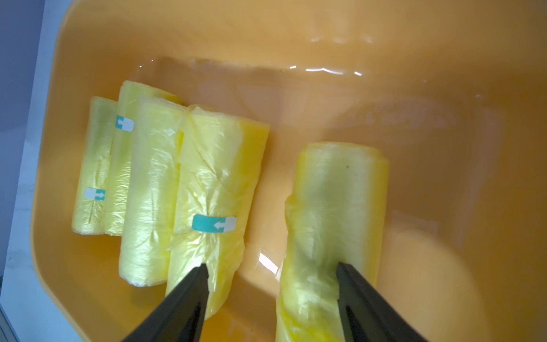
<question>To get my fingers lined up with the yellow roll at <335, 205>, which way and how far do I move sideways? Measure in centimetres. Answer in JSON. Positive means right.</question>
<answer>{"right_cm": 3}</answer>
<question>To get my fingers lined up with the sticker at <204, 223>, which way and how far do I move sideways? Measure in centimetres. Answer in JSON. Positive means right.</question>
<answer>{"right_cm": -5}</answer>
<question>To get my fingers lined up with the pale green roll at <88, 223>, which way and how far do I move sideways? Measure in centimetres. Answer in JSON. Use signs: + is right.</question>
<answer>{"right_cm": -19}</answer>
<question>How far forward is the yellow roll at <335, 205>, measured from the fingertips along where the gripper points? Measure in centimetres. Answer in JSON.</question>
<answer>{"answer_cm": 2}</answer>
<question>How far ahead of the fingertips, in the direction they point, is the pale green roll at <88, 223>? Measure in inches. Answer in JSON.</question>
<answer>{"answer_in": 3}</answer>
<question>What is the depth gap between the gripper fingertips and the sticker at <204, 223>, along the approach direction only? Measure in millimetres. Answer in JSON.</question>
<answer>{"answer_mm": 37}</answer>
